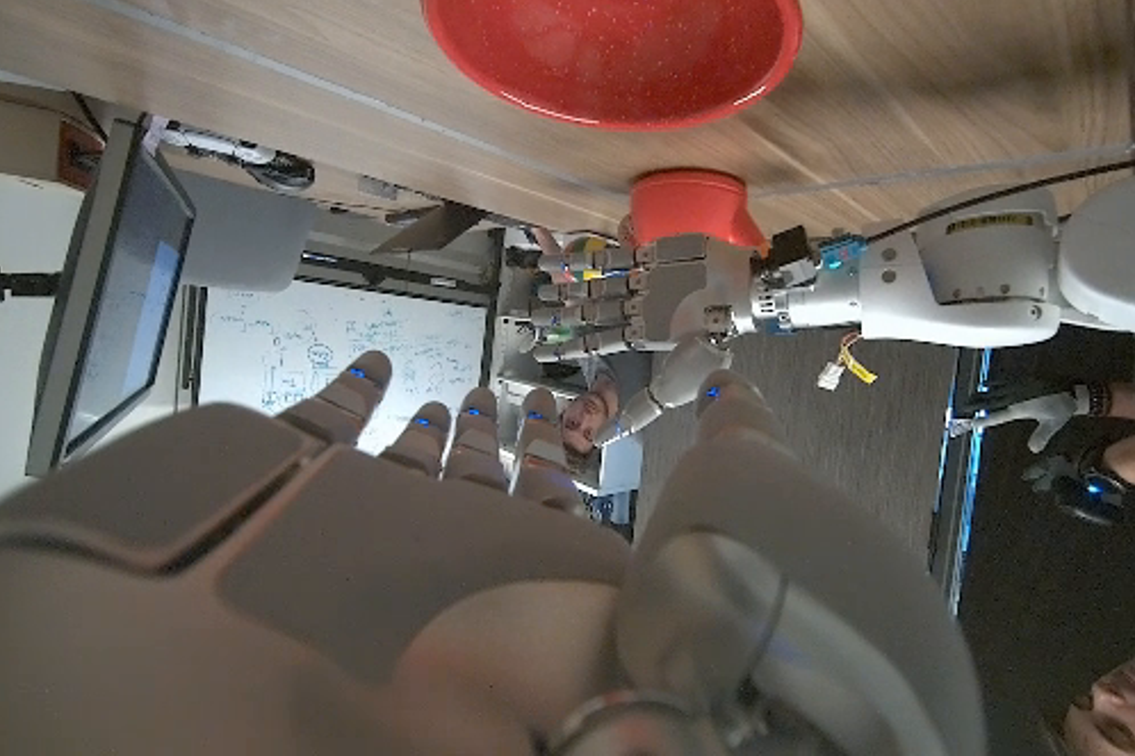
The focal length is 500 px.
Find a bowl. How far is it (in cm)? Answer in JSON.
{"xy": [611, 21], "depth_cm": 27.2}
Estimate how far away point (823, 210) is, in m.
0.619
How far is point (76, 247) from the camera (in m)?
0.566
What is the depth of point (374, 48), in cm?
36.4
